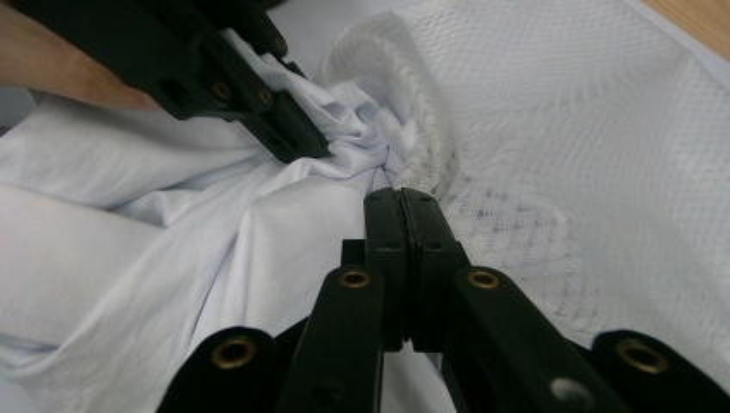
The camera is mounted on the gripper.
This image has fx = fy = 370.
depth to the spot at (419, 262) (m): 0.083
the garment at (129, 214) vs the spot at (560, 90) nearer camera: garment at (129, 214)
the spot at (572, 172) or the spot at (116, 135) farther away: spot at (572, 172)
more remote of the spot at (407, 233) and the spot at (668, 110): spot at (668, 110)
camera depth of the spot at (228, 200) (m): 0.201
